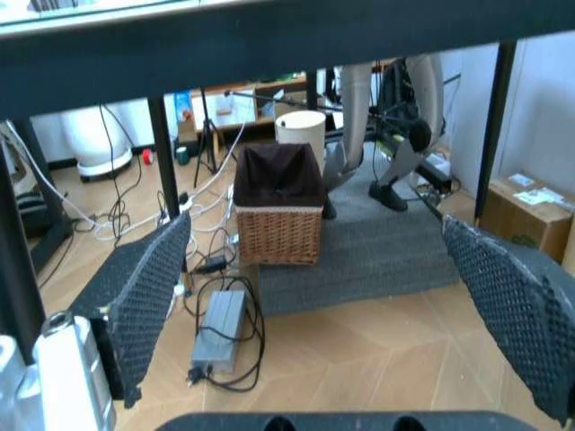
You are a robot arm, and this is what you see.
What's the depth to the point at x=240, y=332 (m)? approx. 1.036 m
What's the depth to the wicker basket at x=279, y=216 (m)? approx. 1.010 m
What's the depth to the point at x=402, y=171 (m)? approx. 1.234 m
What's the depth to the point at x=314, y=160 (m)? approx. 1.217 m
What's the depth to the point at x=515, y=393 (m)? approx. 0.804 m
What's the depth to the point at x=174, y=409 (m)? approx. 0.859 m
